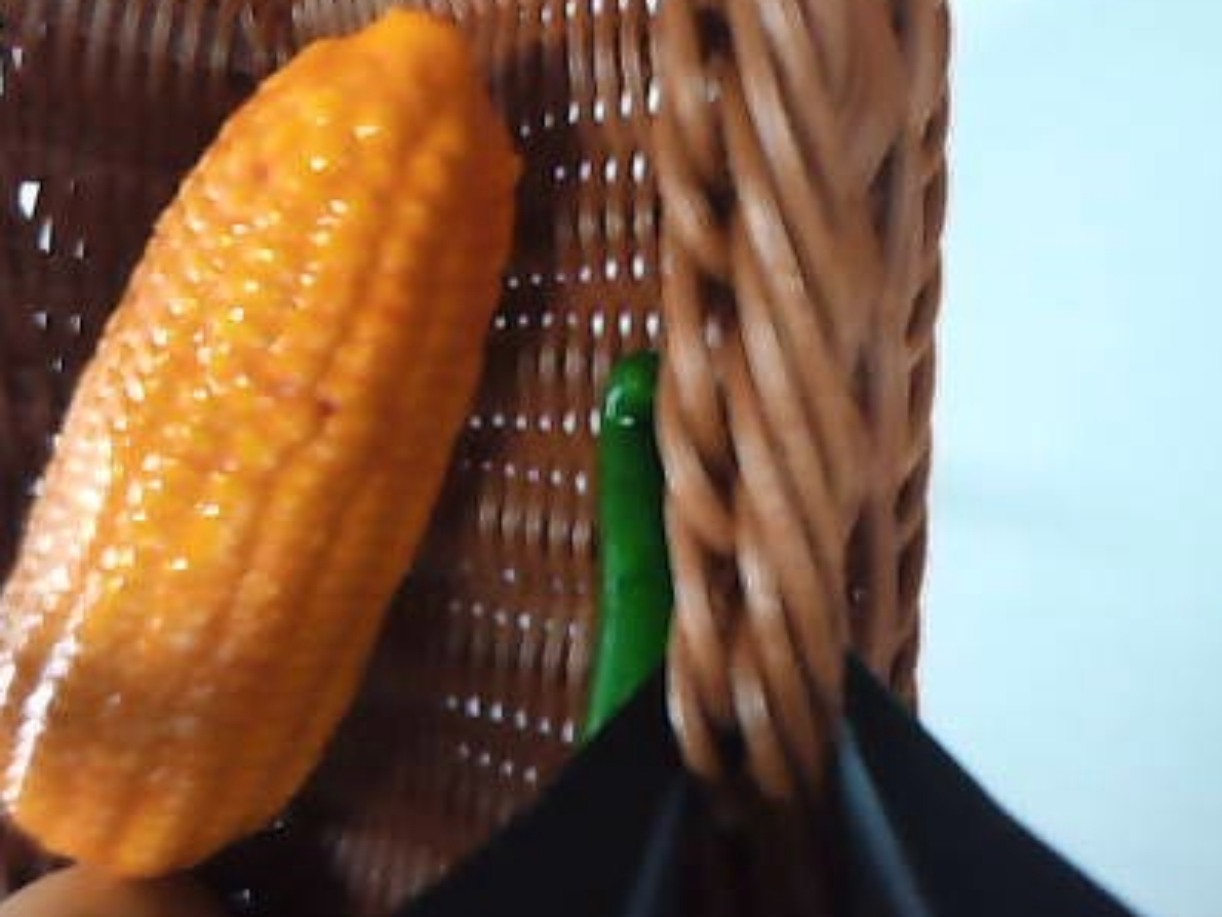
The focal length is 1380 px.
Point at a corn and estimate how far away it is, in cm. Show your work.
Position in the image: (275, 392)
Edges: (99, 865), (415, 14)
Apparent span = √((415 − 99)² + (865 − 14)²) = 908 px
Real span ≈ 12.4 cm
Depth = focal length × real span / apparent span = 1380 × 12.4 / 908 = 18.8 cm
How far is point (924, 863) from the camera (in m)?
0.09
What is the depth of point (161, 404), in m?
0.18
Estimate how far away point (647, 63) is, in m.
0.20
